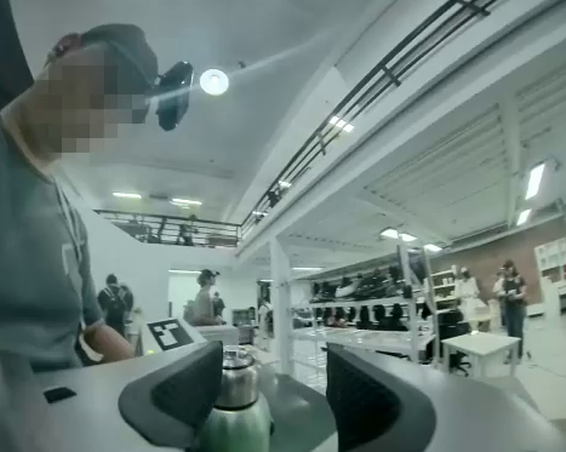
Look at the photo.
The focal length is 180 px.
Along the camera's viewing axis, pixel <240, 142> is 4.58 metres out.
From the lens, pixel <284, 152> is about 5.13 metres away.
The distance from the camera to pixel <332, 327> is 2.58 metres.
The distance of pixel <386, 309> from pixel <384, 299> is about 0.76 metres.
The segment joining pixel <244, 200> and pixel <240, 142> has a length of 2.75 metres.
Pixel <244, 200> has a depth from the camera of 7.03 metres.
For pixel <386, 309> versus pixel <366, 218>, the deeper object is pixel <366, 218>.
